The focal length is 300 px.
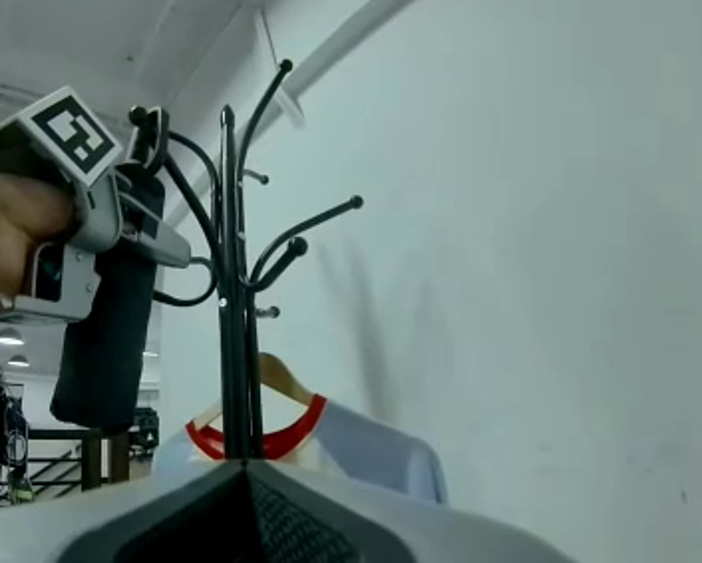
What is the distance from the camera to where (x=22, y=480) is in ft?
2.37

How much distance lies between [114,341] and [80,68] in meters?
2.77

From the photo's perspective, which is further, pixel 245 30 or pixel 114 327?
pixel 245 30

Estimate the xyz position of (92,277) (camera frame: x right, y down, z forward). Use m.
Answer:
(-0.165, -0.006, 0.147)

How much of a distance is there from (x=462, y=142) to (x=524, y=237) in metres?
0.23

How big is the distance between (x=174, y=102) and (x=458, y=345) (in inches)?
100.17

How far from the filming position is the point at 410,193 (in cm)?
64.3

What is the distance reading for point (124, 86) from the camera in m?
1.72

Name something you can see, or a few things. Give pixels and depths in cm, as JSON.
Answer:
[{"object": "umbrella", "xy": [106, 349], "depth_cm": 16.3}, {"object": "coat rack", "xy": [233, 297], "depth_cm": 36.5}]

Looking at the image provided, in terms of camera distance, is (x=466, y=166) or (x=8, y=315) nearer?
(x=8, y=315)

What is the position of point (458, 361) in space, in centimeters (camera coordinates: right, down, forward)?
(18.6, 13.0, 51.9)

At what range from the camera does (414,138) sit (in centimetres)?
66.2

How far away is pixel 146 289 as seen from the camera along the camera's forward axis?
208mm

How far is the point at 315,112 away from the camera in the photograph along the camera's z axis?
2.903 feet

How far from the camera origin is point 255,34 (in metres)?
1.30

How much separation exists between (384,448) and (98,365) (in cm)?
32.9

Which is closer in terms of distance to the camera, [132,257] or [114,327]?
[114,327]

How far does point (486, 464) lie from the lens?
1.460 feet
